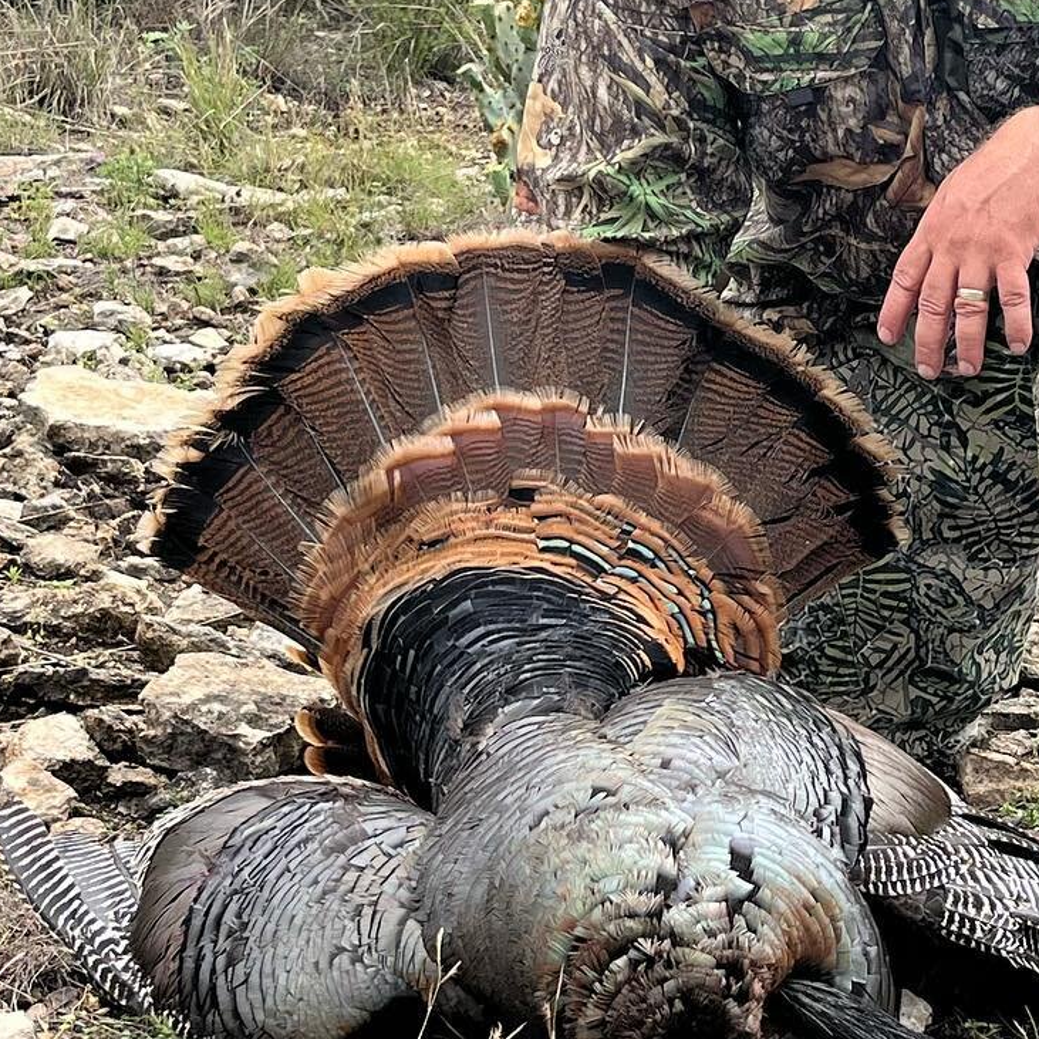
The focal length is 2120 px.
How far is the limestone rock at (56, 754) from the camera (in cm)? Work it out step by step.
Endpoints: (8, 734), (105, 776)
True size ≈ 16.5 cm
Size in pixels = sqrt((105 - 8)^2 + (776 - 734)^2) = 106 px
Distance from the camera = focal length * true size / size in pixels = 2120 * 16.5 / 106 = 330.0 cm
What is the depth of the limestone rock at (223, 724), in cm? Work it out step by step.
Endpoints: (146, 685), (331, 702)
True size ≈ 29.6 cm
Size in pixels = sqrt((331 - 146)^2 + (702 - 685)^2) = 186 px
Distance from the camera = focal length * true size / size in pixels = 2120 * 29.6 / 186 = 337.4 cm
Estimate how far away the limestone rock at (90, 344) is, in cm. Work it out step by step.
Endpoints: (46, 346), (124, 345)
True size ≈ 19.0 cm
Size in pixels = sqrt((124 - 46)^2 + (346 - 345)^2) = 78 px
Distance from the camera = focal length * true size / size in pixels = 2120 * 19.0 / 78 = 516.4 cm
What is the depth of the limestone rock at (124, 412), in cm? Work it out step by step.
Endpoints: (21, 394), (186, 428)
True size ≈ 36.7 cm
Size in pixels = sqrt((186 - 21)^2 + (428 - 394)^2) = 168 px
Distance from the camera = focal length * true size / size in pixels = 2120 * 36.7 / 168 = 463.1 cm
